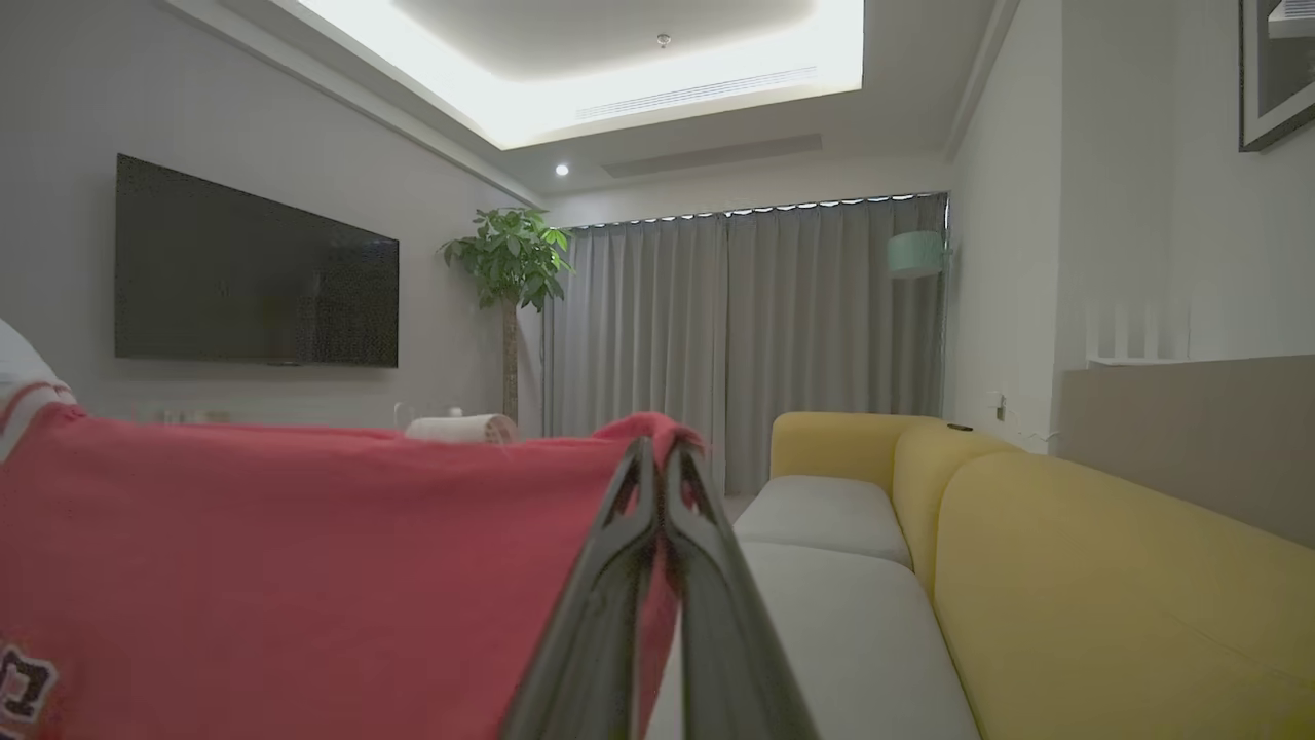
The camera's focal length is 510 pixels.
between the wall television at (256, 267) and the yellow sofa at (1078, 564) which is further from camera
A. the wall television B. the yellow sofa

A

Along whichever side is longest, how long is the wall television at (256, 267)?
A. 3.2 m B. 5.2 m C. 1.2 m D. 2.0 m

C

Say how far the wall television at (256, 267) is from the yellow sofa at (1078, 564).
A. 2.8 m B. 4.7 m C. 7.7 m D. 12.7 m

A

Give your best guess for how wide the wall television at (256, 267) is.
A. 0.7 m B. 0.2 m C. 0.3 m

A

